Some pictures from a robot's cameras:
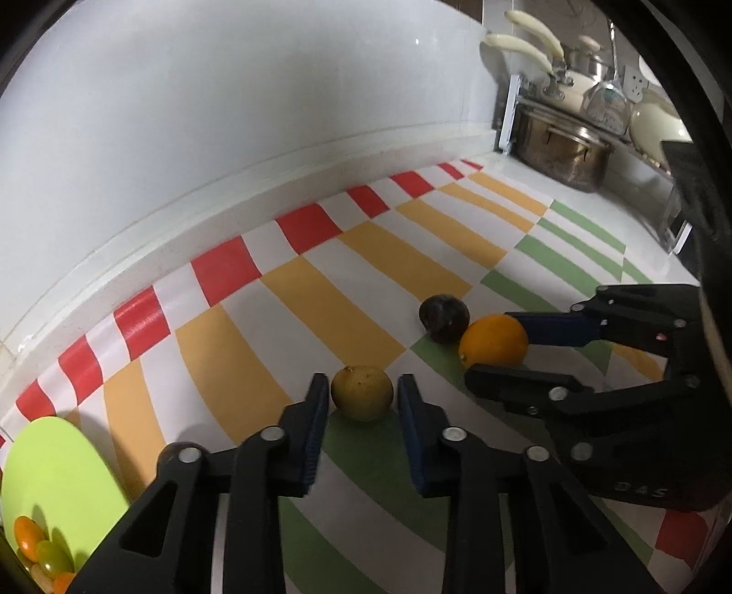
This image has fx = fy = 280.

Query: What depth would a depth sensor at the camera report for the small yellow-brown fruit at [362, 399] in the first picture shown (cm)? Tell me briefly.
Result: 10.9cm or so.
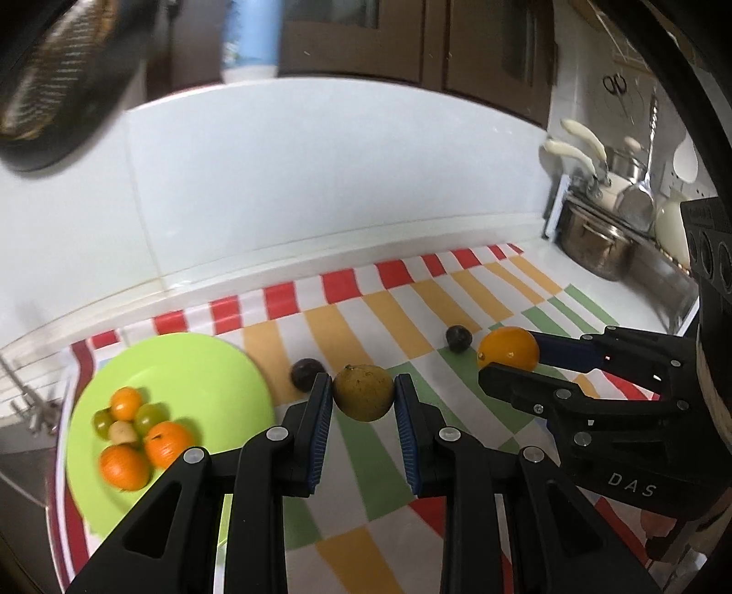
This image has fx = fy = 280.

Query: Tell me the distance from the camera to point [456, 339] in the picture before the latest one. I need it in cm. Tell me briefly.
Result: Around 14.5cm.
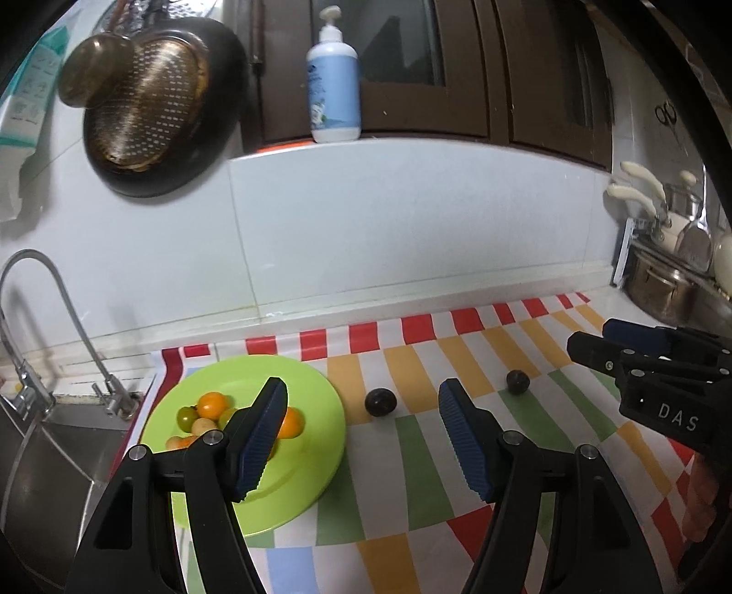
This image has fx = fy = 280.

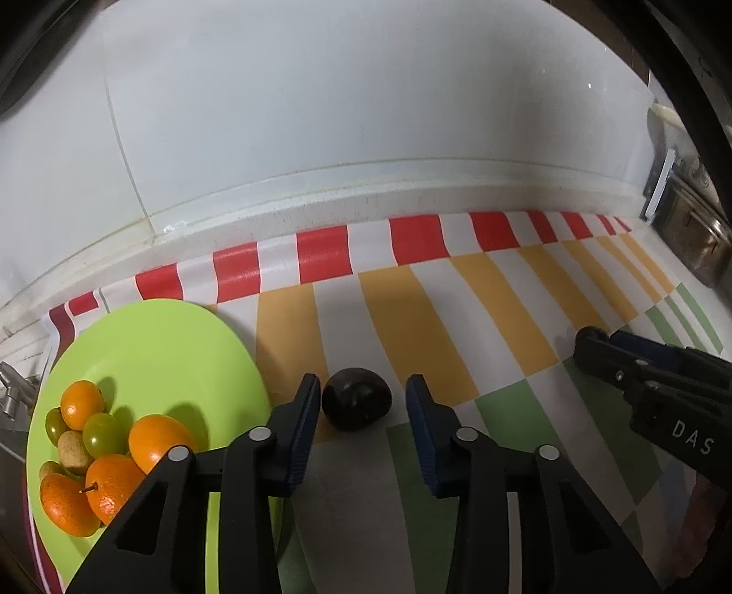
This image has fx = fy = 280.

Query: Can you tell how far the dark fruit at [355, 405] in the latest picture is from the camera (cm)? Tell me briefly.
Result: 11.0cm or so.
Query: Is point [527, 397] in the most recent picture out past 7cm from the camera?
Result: Yes.
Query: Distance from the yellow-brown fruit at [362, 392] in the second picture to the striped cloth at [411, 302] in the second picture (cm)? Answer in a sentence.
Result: It's about 22.6cm.
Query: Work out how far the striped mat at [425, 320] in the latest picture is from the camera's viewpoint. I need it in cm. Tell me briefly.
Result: About 16.5cm from the camera.
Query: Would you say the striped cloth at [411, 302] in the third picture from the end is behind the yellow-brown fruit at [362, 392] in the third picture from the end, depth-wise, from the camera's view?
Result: Yes.
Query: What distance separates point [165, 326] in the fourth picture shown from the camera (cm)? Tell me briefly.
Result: Roughly 14.3cm.
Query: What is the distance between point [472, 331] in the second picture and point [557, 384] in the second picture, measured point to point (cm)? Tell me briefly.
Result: roughly 19.3cm
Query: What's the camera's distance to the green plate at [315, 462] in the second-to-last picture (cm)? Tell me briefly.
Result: Depth: 20.3cm.
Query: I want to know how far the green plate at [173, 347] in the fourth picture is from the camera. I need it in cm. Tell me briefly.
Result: About 13.7cm.
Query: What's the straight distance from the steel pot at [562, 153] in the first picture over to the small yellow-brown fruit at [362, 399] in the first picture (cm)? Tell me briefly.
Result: About 49.0cm apart.
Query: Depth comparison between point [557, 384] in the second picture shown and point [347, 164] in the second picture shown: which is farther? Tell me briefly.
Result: Point [347, 164] in the second picture shown, I'd say.
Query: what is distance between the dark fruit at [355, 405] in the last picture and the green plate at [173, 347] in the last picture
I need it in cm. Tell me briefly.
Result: Around 11.2cm, point to point.
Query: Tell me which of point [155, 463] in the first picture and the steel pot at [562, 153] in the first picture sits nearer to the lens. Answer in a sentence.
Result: That's point [155, 463] in the first picture.
